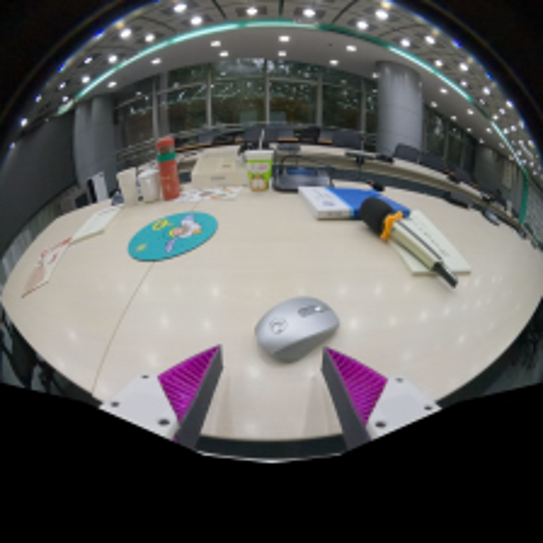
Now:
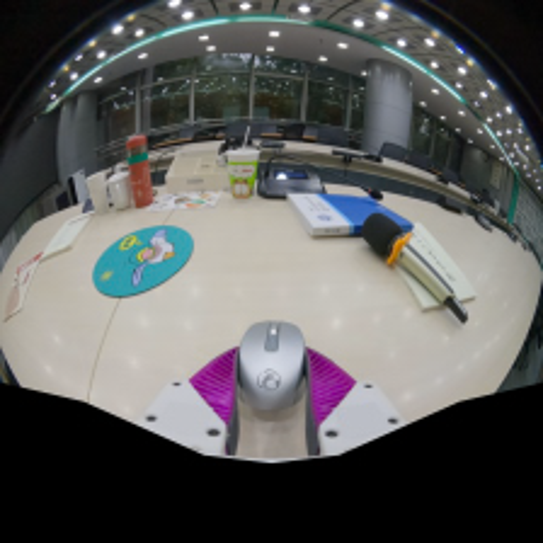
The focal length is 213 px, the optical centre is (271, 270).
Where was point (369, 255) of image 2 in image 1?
[367, 233]
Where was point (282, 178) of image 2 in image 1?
[294, 174]
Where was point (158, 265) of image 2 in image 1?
[188, 238]
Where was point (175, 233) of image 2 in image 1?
[202, 217]
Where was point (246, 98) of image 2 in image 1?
[262, 103]
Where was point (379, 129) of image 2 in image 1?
[392, 132]
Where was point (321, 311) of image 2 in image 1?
[319, 268]
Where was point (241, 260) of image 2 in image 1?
[256, 234]
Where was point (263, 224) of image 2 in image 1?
[276, 210]
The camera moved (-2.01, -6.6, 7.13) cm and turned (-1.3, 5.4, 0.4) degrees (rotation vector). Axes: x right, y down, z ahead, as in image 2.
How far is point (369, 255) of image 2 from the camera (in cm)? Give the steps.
In image 1: (367, 233)
Lens distortion: too large to triangulate
Depth ≈ 38.7 cm
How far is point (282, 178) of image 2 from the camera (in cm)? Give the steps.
In image 1: (294, 174)
Lens distortion: too large to triangulate
Depth ≈ 59.7 cm
